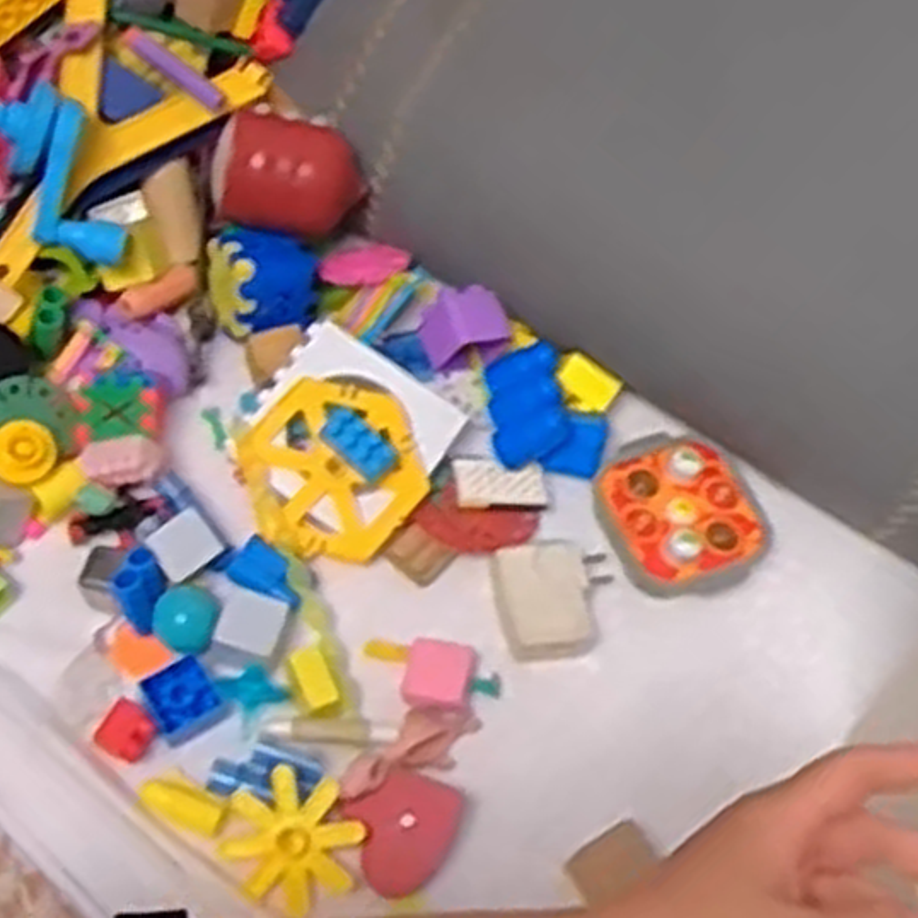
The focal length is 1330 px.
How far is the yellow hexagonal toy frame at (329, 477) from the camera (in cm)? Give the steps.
Opposite edges: (238, 472), (428, 472)
Real size ≈ 10.0 cm
Size in the image = 428 - 238 = 190 px
Distance = focal length × real size / size in the image = 1330 × 10.0 / 190 = 70.0 cm
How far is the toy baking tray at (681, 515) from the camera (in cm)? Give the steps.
Opposite edges: (638, 439), (720, 589)
Real size ≈ 9.0 cm
Size in the image = √((720 - 638)² + (589 - 439)²) = 171 px
Distance = focal length × real size / size in the image = 1330 × 9.0 / 171 = 70.0 cm
